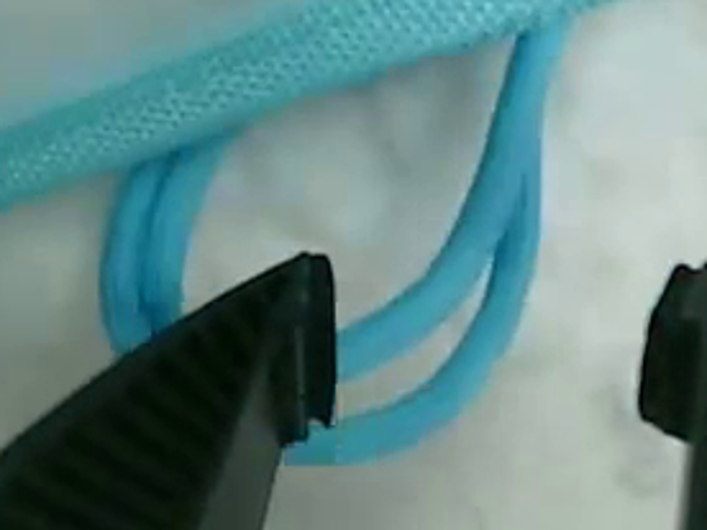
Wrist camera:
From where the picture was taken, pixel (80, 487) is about 10.1 centimeters away.
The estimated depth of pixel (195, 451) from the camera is 10.6 centimeters.
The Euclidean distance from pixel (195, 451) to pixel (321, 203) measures 7.8 centimeters.
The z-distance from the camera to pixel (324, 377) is 13.7 centimeters.
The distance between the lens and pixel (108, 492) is 10.0 centimeters.
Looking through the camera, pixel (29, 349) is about 19.4 centimeters away.
